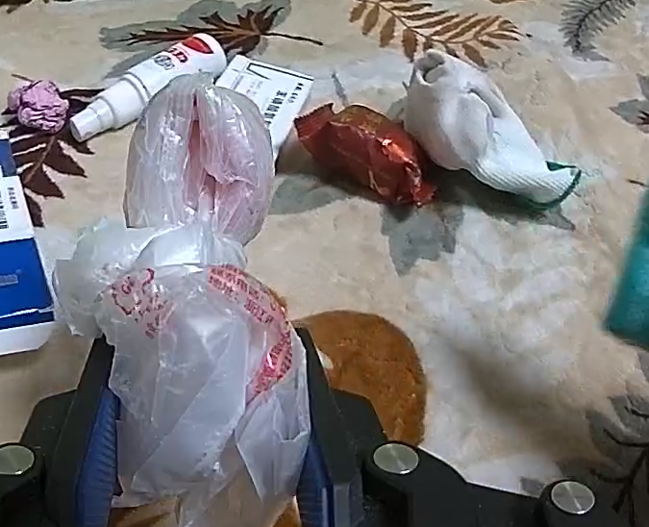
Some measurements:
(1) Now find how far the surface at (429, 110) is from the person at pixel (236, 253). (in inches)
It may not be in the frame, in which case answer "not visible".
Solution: not visible
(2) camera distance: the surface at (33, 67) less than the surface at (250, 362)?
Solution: No
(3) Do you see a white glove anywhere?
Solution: Yes
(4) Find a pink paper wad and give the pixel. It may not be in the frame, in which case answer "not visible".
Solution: (40, 103)
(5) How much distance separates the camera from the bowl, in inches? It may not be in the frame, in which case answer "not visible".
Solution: not visible
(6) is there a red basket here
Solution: No
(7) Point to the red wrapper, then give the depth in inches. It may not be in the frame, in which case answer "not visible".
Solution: (366, 153), 10.7 inches
